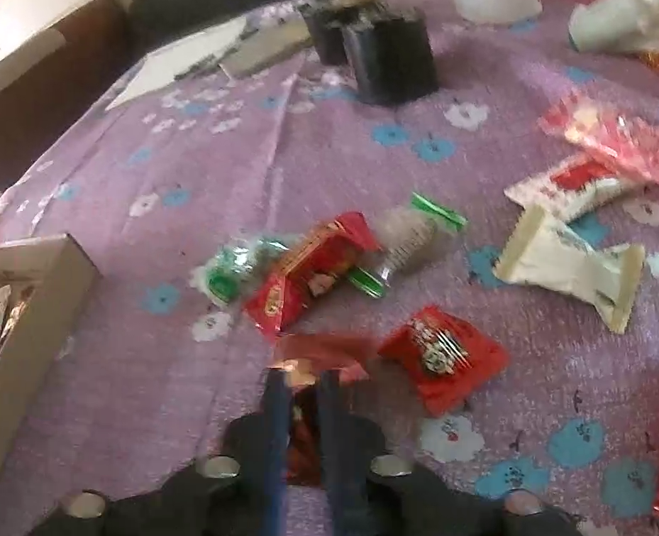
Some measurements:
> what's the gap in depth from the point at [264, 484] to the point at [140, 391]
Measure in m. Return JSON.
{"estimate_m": 0.109}
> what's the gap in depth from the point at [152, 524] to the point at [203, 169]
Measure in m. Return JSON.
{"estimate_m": 0.236}
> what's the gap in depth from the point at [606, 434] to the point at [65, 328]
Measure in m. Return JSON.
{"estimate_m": 0.110}
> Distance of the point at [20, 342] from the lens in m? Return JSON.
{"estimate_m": 0.189}
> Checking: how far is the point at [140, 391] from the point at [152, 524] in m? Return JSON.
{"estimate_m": 0.137}
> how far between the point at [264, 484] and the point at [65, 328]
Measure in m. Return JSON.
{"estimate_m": 0.206}
